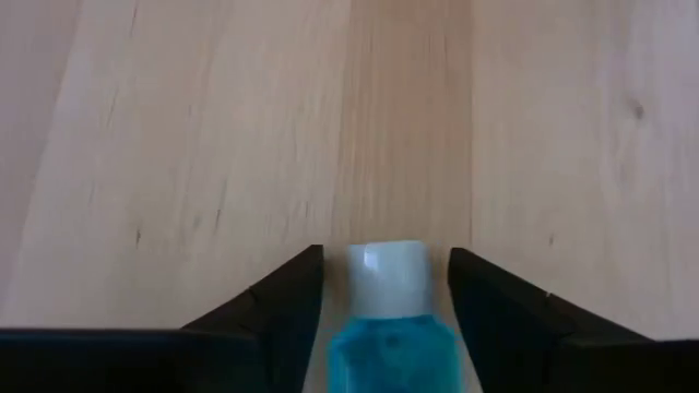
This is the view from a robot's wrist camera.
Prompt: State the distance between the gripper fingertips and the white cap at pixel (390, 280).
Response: 9 millimetres.

